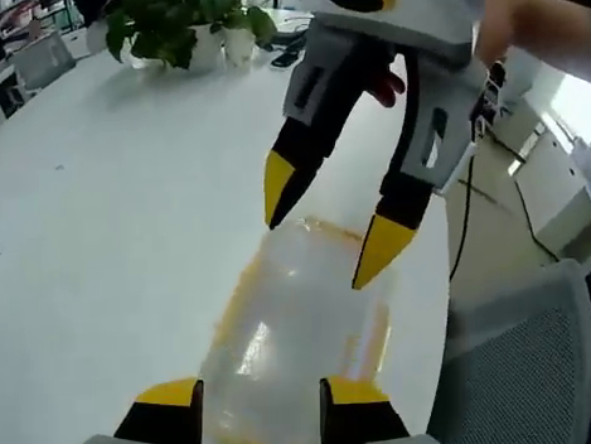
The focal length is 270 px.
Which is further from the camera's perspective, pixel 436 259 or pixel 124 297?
pixel 436 259

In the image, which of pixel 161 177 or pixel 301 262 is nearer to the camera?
pixel 301 262

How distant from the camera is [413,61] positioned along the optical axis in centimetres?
9.9

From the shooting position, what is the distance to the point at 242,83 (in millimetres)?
503

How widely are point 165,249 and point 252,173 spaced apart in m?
0.148

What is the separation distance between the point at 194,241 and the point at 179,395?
0.685 feet

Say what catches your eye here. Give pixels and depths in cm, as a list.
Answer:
- white table [91,252]: 24.2 cm

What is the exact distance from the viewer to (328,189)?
345 mm

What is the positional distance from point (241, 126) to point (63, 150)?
13.35 inches

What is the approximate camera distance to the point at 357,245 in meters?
0.299

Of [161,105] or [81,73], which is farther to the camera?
[81,73]

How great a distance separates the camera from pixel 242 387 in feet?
0.634

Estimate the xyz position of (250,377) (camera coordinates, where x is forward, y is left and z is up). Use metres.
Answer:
(0.200, 0.038, -0.133)

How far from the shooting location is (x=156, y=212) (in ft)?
0.940

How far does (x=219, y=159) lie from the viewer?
13.82 inches

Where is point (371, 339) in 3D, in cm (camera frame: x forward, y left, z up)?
(23.6, -7.6, -11.2)

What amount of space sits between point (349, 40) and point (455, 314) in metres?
0.301

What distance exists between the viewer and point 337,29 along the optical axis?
0.114 meters
